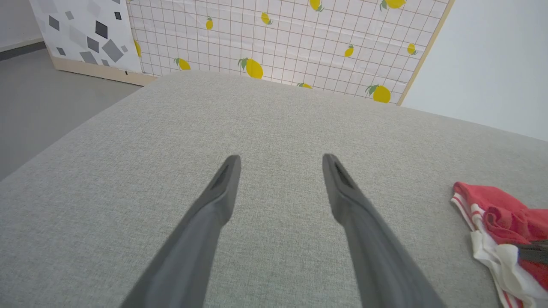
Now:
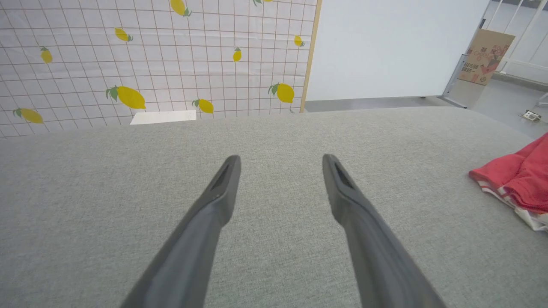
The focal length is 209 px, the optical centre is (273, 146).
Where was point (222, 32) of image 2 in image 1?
[343, 29]
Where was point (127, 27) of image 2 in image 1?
[271, 13]
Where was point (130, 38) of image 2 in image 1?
[270, 22]
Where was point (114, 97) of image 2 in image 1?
[243, 66]
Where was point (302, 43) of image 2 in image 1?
[414, 52]
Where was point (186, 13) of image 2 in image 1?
[319, 8]
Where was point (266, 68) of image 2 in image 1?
[371, 68]
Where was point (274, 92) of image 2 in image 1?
[370, 92]
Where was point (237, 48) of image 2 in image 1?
[351, 45]
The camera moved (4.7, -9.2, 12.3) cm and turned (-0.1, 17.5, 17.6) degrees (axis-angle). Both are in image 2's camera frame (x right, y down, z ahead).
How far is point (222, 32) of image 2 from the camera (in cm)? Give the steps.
Same point in image 1: (343, 29)
Lens distortion: small
Corrected for the turn = (343, 29) rotated by (0.1, -17.5, -17.6) degrees = (241, 26)
Shift in x = 241 − 222 = 19 px
Pixels from centre = 241 − 273 = -32 px
Depth = (focal length × move right − pixels from centre × move ahead) ÷ shift = (209 × 4.7 − (-32) × 12.3) ÷ 19 = (982.3 − (-393.6)) ÷ 19 = 1375.9 ÷ 19 = 72.4 cm
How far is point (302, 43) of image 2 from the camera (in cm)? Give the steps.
Same point in image 1: (414, 52)
Lens distortion: small
Corrected for the turn = (414, 52) rotated by (0.1, -17.5, -17.6) degrees = (307, 38)
Shift in x = 307 − 302 = 5 px, too small to triangulate
Depth ≈ 81.3 cm
